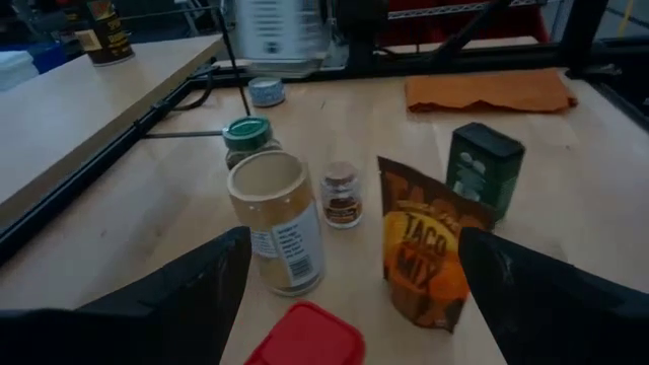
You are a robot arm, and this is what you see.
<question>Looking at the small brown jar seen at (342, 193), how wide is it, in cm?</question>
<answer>Approx. 3.8 cm.</answer>
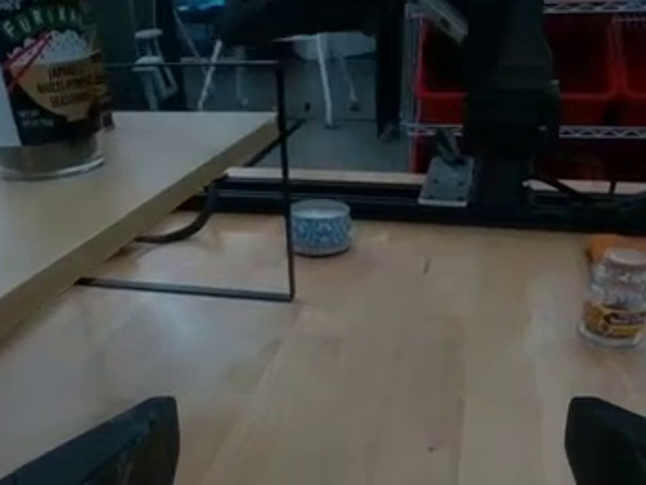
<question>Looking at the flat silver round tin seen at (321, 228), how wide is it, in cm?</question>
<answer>Approx. 5.4 cm.</answer>
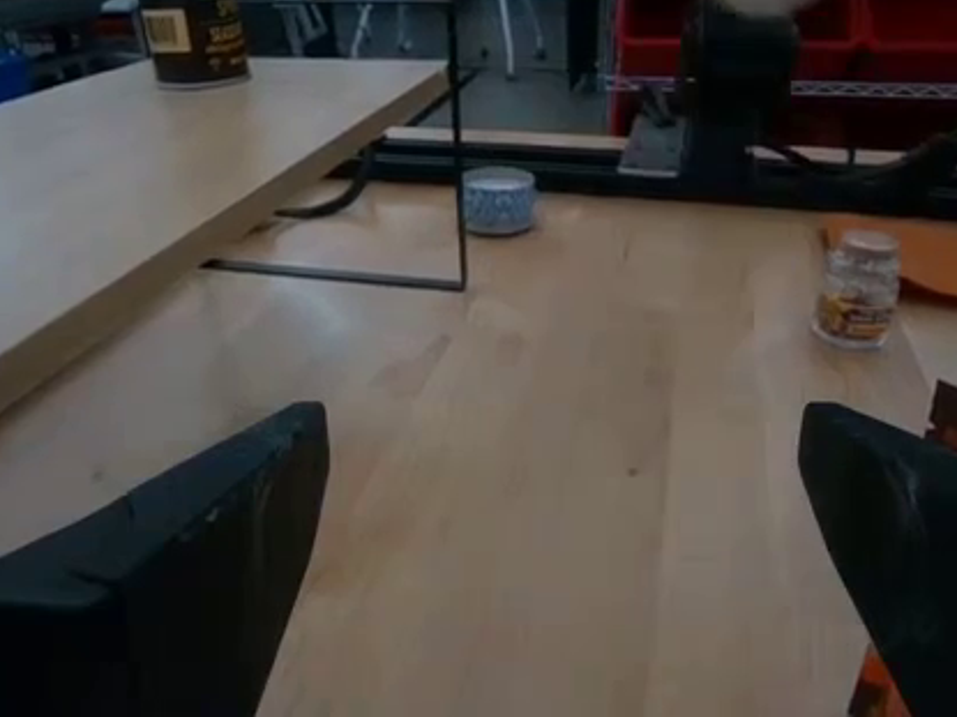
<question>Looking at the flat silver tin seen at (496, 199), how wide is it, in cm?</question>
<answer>Approx. 5.6 cm.</answer>
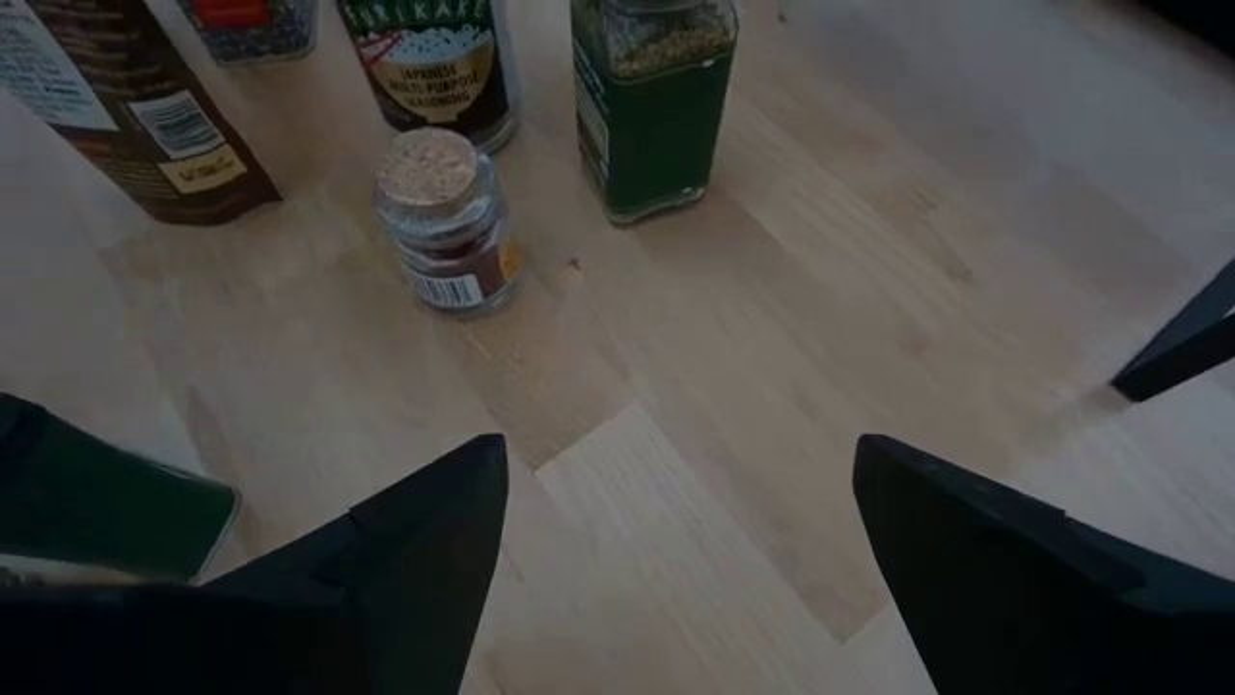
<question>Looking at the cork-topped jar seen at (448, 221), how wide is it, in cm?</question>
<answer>Approx. 3.7 cm.</answer>
